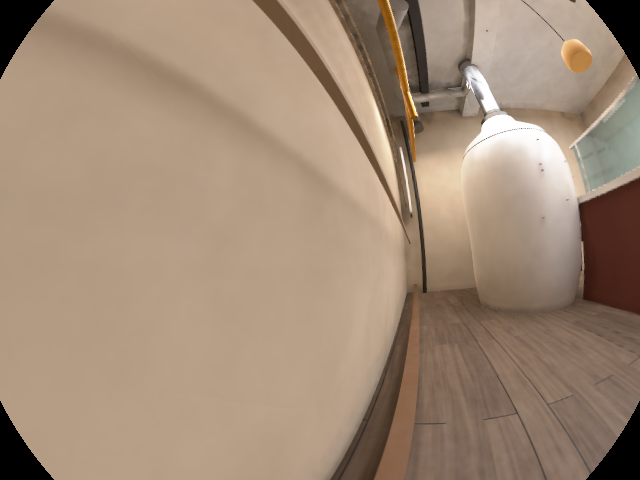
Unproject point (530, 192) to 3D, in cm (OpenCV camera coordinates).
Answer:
(170.5, -38.5, 112.3)

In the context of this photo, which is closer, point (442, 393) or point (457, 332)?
point (442, 393)

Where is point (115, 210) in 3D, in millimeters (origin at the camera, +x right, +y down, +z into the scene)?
(-134, -19, 95)

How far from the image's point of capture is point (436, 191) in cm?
317.7

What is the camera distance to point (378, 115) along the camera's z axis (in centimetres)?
210.1

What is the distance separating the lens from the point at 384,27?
4.395 feet

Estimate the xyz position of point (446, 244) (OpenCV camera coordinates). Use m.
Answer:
(2.033, 0.072, 3.062)

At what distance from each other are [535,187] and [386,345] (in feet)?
5.608

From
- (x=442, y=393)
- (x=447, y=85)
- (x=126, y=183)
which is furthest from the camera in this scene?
(x=447, y=85)

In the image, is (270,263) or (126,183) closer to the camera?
(126,183)

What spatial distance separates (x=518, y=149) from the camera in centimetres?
117.4

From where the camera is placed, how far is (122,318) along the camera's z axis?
0.092 meters

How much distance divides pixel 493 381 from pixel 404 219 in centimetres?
304.5

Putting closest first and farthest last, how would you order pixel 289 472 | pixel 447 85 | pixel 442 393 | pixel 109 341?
pixel 109 341, pixel 289 472, pixel 442 393, pixel 447 85

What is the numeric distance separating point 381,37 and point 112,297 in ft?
9.041

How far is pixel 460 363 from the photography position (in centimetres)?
82.6

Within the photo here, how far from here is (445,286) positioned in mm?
3013

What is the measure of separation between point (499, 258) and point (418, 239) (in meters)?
1.849

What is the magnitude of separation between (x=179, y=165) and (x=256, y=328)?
0.177m

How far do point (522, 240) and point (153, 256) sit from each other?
81.86 inches

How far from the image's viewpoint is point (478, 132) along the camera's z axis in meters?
2.831

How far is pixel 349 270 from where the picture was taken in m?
0.520

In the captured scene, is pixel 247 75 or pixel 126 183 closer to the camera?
pixel 126 183
